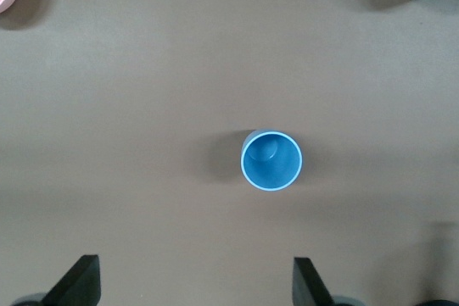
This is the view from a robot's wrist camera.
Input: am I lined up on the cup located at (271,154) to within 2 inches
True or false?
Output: false
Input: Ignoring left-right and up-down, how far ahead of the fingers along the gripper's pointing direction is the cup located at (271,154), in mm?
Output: Close to 357 millimetres.
